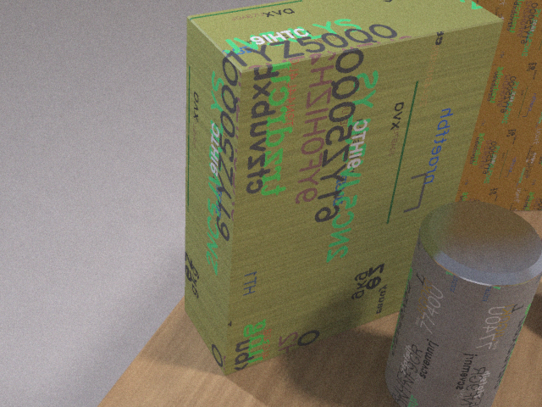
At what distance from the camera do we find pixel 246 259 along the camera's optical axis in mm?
426

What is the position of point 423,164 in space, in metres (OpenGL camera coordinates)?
(0.088, 0.023, -0.453)

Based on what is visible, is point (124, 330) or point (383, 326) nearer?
point (383, 326)

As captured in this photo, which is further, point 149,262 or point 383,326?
point 149,262

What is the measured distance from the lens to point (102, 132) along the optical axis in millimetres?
1975

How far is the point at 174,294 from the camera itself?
5.081ft

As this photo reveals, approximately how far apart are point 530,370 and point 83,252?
4.108ft

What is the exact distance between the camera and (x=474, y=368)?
42.4 centimetres

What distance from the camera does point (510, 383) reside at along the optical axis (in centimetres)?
49.1

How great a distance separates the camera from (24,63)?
2.22 m

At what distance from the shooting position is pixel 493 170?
0.60 metres

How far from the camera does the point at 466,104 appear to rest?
440 mm

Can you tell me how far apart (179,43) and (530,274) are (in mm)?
2094

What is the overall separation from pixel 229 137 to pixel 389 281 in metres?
0.18

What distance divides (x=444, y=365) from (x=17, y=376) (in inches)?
43.34

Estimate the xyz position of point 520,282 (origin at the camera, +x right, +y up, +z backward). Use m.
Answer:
(0.122, -0.039, -0.388)

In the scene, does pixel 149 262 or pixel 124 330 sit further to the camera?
pixel 149 262

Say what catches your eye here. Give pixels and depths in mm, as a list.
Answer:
- box (320, 160): 409 mm
